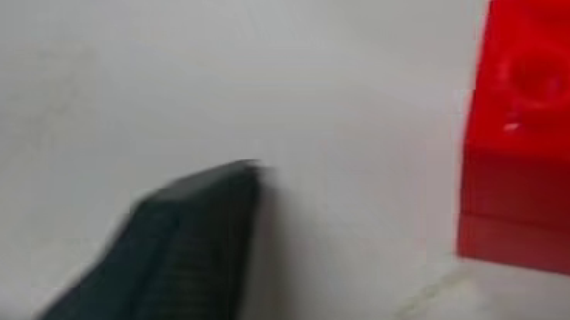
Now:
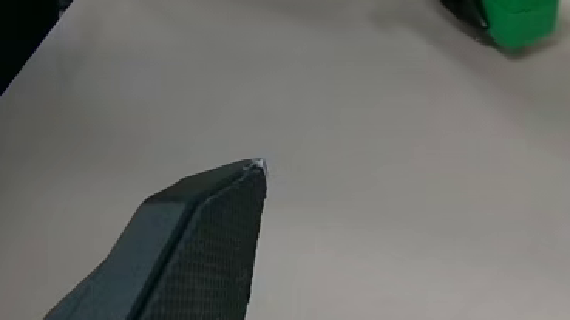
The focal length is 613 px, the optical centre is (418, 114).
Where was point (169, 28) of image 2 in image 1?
out of view
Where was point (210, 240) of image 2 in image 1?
on the gripper
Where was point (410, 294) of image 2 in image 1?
out of view
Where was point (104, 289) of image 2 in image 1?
on the gripper
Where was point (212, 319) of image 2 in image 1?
on the gripper
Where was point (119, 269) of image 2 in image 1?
on the gripper
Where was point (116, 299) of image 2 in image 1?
on the gripper
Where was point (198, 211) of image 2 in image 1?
on the gripper
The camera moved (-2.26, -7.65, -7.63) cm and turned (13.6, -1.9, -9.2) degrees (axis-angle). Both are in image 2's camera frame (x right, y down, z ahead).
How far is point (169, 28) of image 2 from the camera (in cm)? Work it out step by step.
In image 1: out of view, so can't triangulate
Depth by eye ≈ 31.7 cm
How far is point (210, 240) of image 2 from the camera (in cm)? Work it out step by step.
In image 1: it moves with the camera, so can't triangulate
Depth by eye ≈ 7.7 cm
